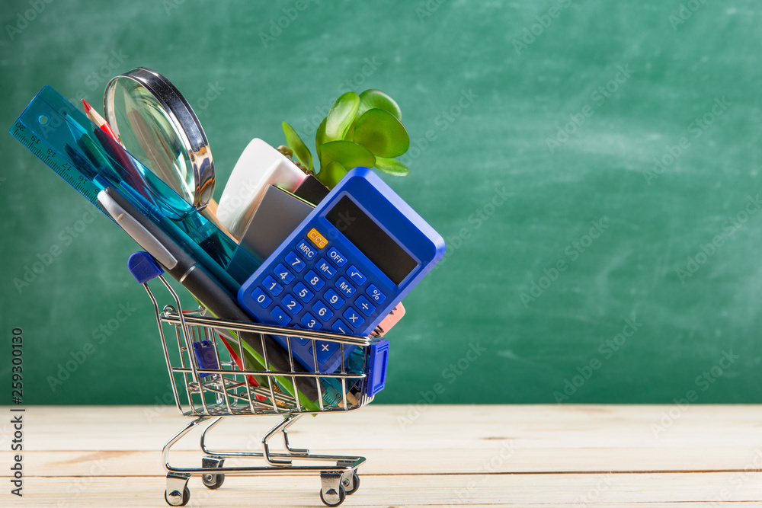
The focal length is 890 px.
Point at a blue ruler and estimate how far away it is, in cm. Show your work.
Position in the image: (124, 175)
Opposite edges: (26, 109), (248, 276)
Span in the image = √((248 − 26)² + (276 − 109)²) = 278 px
Physical span ≈ 12.9 cm
Depth = focal length × physical span / span in the image = 890 × 12.9 / 278 = 41.3 cm
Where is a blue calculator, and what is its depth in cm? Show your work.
Position in the image: (343, 268)
Opposite edges: (276, 337), (408, 206)
Span in the image = √((408 − 276)² + (337 − 206)²) = 186 px
Physical span ≈ 8.7 cm
Depth = focal length × physical span / span in the image = 890 × 8.7 / 186 = 41.6 cm
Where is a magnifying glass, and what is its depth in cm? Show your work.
Position in the image: (162, 134)
Opposite edges: (120, 76), (217, 224)
Span in the image = √((217 − 120)² + (224 − 76)²) = 177 px
Physical span ≈ 8.5 cm
Depth = focal length × physical span / span in the image = 890 × 8.5 / 177 = 42.7 cm
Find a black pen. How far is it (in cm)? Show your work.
Position in the image: (198, 282)
Opposite edges: (100, 191), (318, 397)
Span in the image = √((318 − 100)² + (397 − 191)²) = 300 px
Physical span ≈ 13.9 cm
Depth = focal length × physical span / span in the image = 890 × 13.9 / 300 = 41.2 cm
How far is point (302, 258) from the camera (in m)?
0.41
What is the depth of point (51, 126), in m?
0.40
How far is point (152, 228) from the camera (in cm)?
41.2
